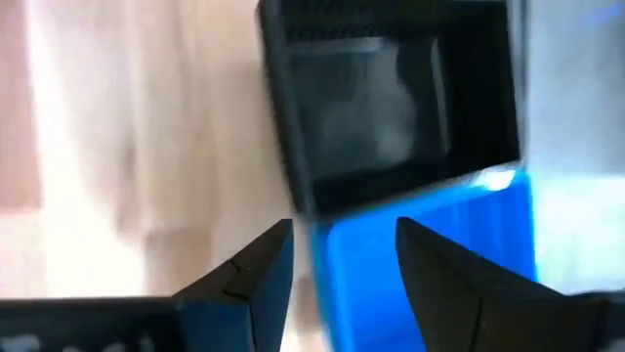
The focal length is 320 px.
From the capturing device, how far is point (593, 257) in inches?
14.30

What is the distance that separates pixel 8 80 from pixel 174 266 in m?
0.12

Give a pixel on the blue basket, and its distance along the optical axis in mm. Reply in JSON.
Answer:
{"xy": [376, 264], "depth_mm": 234}

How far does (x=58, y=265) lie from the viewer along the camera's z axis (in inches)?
6.28

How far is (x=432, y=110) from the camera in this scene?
0.24 m

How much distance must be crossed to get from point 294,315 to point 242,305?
0.574ft

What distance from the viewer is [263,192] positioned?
0.20 metres

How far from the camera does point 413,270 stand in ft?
0.30

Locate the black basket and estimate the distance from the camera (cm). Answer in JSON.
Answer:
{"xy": [392, 108], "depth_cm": 23.0}

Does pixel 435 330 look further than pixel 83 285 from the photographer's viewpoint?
No

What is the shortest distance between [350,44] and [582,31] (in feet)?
0.93

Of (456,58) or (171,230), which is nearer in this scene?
(171,230)

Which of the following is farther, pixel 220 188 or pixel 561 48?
pixel 561 48

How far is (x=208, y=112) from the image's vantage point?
0.18 m

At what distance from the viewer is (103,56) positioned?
16.3 centimetres

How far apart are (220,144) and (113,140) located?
0.05 m

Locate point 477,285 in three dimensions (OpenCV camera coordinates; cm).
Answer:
(3.1, 2.1, 6.3)

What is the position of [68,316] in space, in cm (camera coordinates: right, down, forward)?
(-2.8, 1.5, 3.5)

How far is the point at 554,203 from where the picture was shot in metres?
0.33
